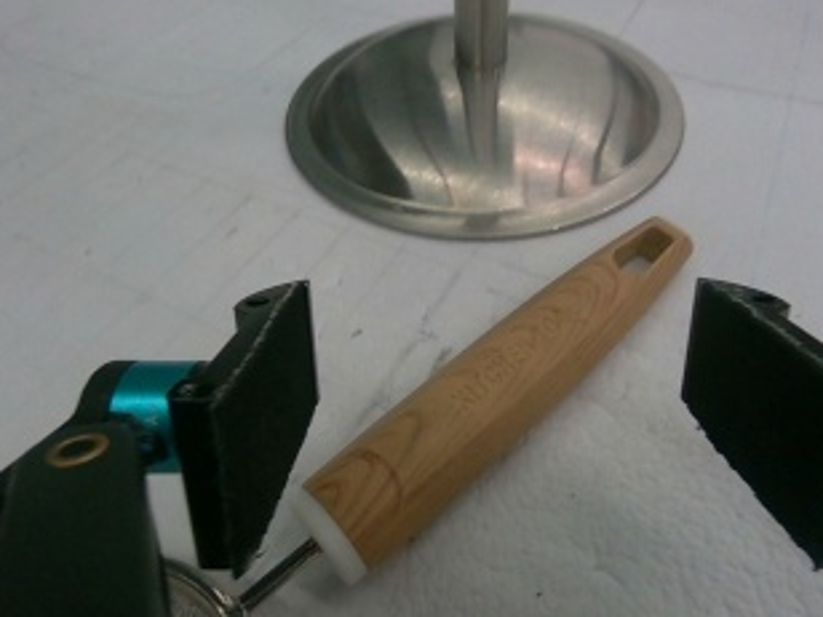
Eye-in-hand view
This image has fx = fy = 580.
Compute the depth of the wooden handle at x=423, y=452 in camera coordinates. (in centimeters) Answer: About 11.2 centimeters from the camera.
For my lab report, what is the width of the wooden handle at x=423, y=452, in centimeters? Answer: 2.1 centimeters, roughly.
